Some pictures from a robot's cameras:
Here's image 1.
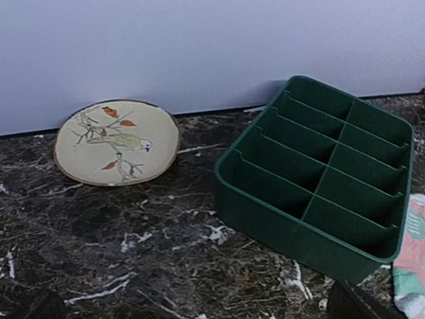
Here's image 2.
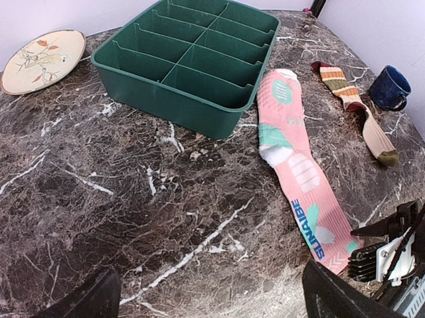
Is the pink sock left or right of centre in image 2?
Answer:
Right.
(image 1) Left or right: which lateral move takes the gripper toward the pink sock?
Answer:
Right.
